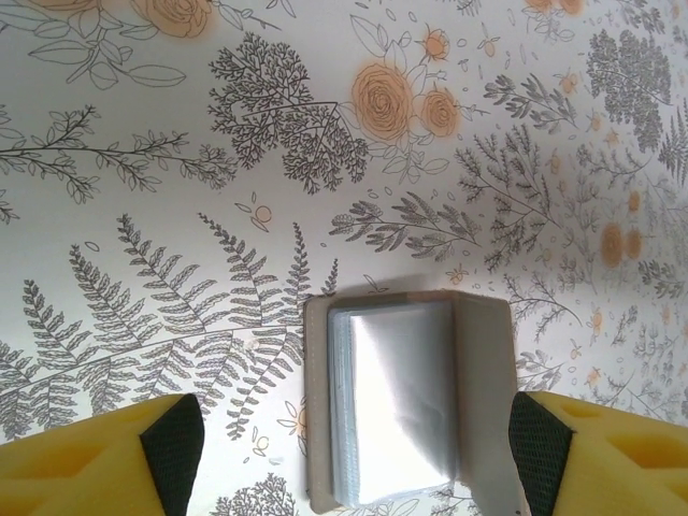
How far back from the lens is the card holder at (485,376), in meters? 0.216 m
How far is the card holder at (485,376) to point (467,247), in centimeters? 8.1 cm
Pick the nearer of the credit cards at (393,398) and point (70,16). point (70,16)
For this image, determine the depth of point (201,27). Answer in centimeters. 17.0 cm
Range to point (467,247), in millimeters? 260 mm
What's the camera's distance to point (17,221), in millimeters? 140 mm
